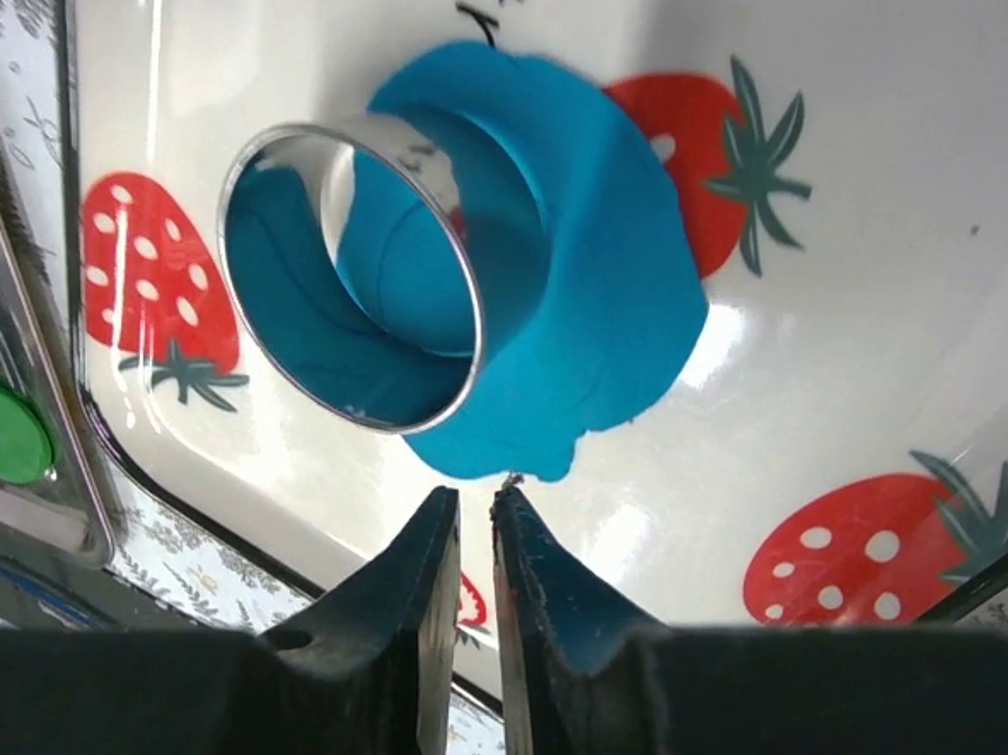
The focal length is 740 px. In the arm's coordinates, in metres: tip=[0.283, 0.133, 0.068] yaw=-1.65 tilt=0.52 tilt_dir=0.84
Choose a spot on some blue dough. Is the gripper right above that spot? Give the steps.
Blue dough: pixel (590, 363)
Going straight down, the gripper lands at: (570, 367)
Offset right in the picture ≈ 0.006 m
Offset up in the picture ≈ 0.002 m
Picture right, in the arm's axes = (cos(yaw), sin(yaw)) = (cos(-1.65), sin(-1.65)) = (-0.079, -0.997)
Picture up, in the arm's axes = (-sin(yaw), cos(yaw)) = (0.997, -0.079)
Move = offset right · picture right + offset up · picture up = 0.006 · (-0.079, -0.997) + 0.002 · (0.997, -0.079) = (0.002, -0.006) m
Goal = tip + move = (0.283, 0.133) + (0.002, -0.006) = (0.285, 0.127) m
Distance to move = √(0.002² + (-0.006)²) = 0.006 m
Lined up (within 0.02 m)? 0.006 < 0.02, so yes
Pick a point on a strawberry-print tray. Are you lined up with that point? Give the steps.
Strawberry-print tray: pixel (926, 155)
Going straight down, the gripper lands at: (570, 367)
Offset right in the picture ≈ 0.067 m
Offset up in the picture ≈ 0.061 m
Picture right, in the arm's axes = (cos(yaw), sin(yaw)) = (cos(-1.65), sin(-1.65)) = (-0.079, -0.997)
Picture up, in the arm's axes = (-sin(yaw), cos(yaw)) = (0.997, -0.079)
Move = offset right · picture right + offset up · picture up = 0.067 · (-0.079, -0.997) + 0.061 · (0.997, -0.079) = (0.056, -0.072) m
Goal = tip + move = (0.283, 0.133) + (0.056, -0.072) = (0.339, 0.061) m
Distance to move = √(0.056² + (-0.072)²) = 0.091 m
Lined up (within 0.02 m)? 0.091 ≥ 0.02, so no
